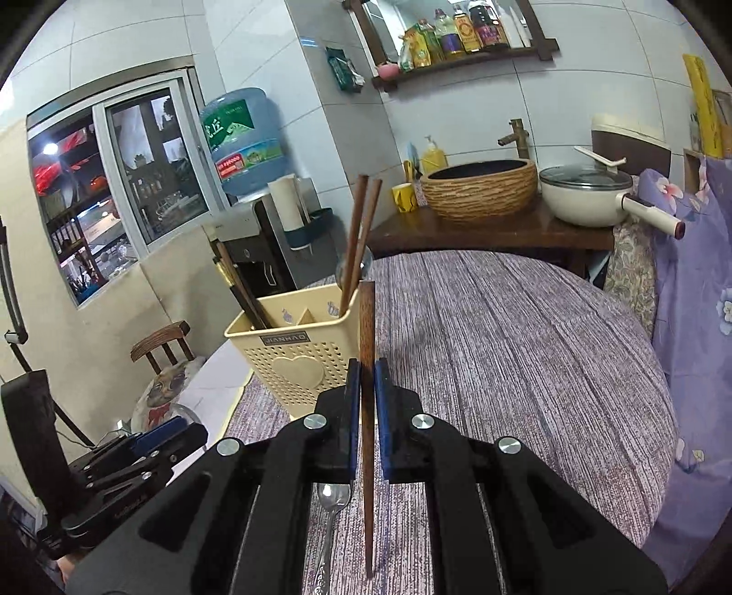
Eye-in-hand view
1. How far away from the viewer does the brown chopstick @ (367, 412) sit? I need it in m. No need to be exact. Reply in plain English.
The camera sees the brown chopstick @ (367, 412) at a depth of 0.12 m.
2. How far off is the round table @ (526, 343) from whoever took this picture? I need it in m. No need to be exact. Reply in plain English.
In this image, the depth of the round table @ (526, 343) is roughly 0.33 m.
3. does the camera sit more than 0.27 m from the woven basin
yes
